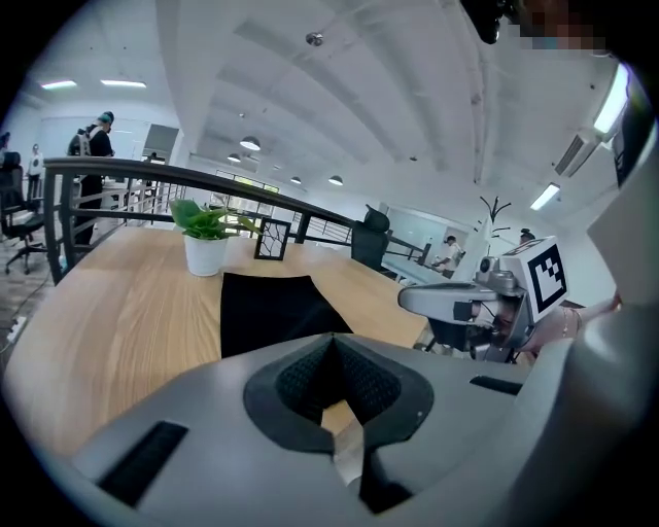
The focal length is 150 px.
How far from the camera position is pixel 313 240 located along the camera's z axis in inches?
46.35

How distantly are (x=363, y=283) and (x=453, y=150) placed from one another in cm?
449.0

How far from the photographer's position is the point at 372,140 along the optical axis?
3.807 metres

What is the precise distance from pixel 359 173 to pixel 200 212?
6.448 meters

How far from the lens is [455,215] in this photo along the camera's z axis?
3850 mm

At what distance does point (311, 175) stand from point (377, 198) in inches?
121.96

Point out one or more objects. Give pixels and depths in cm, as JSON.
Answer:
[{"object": "bag", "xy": [271, 308], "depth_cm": 30.2}]

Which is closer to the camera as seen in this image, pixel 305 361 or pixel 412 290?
pixel 305 361

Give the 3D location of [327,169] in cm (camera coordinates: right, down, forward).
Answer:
(-8.4, -390.6, 615.8)

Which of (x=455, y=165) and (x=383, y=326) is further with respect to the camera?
(x=455, y=165)

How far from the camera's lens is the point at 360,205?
5750 mm

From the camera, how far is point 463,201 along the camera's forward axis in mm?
3588

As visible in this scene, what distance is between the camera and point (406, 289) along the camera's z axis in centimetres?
16.6

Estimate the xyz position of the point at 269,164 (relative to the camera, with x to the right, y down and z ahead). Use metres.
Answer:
(-2.435, -3.848, 5.452)

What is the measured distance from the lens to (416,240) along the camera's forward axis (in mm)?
4904

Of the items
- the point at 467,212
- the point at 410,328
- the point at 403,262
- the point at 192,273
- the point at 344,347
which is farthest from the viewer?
the point at 467,212

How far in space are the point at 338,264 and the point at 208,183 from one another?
758mm

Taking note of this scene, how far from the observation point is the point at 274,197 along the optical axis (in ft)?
2.731
